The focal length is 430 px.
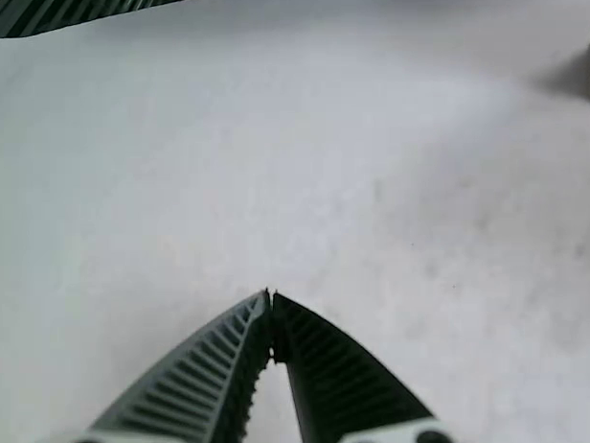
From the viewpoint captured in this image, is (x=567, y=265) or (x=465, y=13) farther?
(x=465, y=13)

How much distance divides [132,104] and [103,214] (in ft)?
0.357

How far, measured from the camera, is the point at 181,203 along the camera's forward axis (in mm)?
277

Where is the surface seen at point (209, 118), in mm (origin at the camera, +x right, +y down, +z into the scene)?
(-63, -75, 317)

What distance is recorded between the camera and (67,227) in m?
0.292

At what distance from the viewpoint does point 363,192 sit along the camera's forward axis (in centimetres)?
24.4

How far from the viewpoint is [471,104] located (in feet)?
0.848

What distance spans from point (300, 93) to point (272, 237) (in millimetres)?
118

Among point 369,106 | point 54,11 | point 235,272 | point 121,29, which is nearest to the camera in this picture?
point 235,272

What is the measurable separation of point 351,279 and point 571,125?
146 mm

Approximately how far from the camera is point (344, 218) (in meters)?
0.238

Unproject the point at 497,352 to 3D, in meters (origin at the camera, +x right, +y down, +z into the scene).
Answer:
(0.084, 0.055, 0.181)

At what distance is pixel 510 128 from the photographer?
24.2 centimetres

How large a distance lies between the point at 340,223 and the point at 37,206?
0.733 feet

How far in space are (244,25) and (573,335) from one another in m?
0.331

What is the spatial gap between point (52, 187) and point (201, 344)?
10.69 inches

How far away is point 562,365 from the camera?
6.78 inches

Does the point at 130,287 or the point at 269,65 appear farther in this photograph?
the point at 269,65

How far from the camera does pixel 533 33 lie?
27.7 centimetres

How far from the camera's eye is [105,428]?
0.078 meters

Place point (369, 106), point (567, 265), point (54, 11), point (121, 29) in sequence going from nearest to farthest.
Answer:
point (567, 265), point (369, 106), point (121, 29), point (54, 11)

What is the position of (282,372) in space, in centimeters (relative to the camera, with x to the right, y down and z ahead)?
(-0.6, 6.9, 20.0)

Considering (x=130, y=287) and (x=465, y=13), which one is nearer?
(x=130, y=287)
